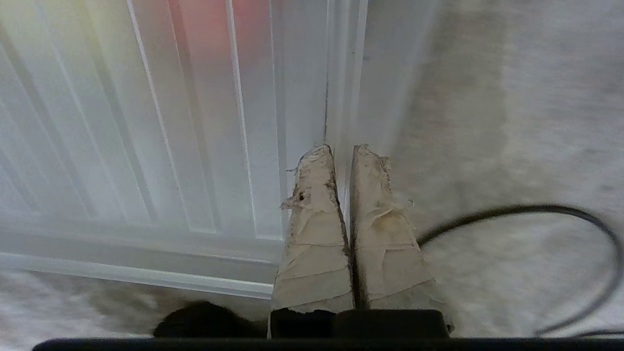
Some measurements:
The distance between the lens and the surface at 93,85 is 19.7 cm.
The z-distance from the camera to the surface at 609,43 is 17.7 cm.
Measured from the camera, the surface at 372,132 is 22.8 cm away.
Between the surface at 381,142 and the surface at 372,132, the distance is 1.1 cm.
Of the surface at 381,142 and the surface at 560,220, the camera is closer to the surface at 381,142.
